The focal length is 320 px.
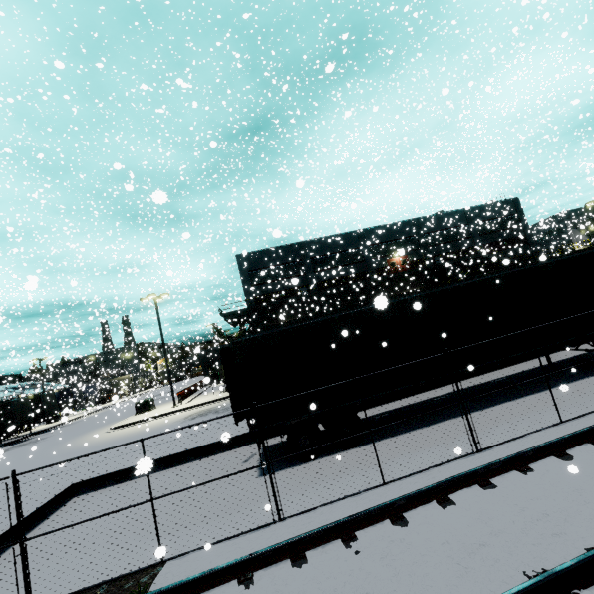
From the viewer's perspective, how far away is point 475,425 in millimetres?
8802

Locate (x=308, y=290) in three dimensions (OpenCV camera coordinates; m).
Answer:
(1.34, -0.79, 36.57)

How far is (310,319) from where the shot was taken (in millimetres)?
9945

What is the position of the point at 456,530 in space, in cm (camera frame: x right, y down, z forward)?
(215, 313, 430)

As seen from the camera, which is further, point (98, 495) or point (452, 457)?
point (98, 495)

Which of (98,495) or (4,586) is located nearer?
(4,586)

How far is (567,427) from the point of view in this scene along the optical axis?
6.45 meters

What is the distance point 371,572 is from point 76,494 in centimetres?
1262

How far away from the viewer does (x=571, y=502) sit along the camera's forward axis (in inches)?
168

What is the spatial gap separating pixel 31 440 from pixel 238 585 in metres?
41.7

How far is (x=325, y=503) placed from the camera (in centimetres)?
599

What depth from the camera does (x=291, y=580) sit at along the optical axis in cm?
419

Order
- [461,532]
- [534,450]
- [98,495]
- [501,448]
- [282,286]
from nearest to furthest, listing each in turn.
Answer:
[461,532] → [534,450] → [501,448] → [98,495] → [282,286]

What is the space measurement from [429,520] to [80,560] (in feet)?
22.5

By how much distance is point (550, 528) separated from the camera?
3.90 metres

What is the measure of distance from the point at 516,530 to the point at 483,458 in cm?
213

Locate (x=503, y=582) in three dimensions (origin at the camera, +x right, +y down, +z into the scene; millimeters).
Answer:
(2163, 2978, 3349)

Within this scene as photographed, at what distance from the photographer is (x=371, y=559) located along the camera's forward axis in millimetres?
4204

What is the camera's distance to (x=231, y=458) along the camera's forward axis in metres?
11.4

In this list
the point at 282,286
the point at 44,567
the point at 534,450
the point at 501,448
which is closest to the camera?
the point at 534,450

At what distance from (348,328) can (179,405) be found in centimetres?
2362

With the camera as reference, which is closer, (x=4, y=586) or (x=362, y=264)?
(x=4, y=586)

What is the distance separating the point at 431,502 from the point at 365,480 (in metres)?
1.85
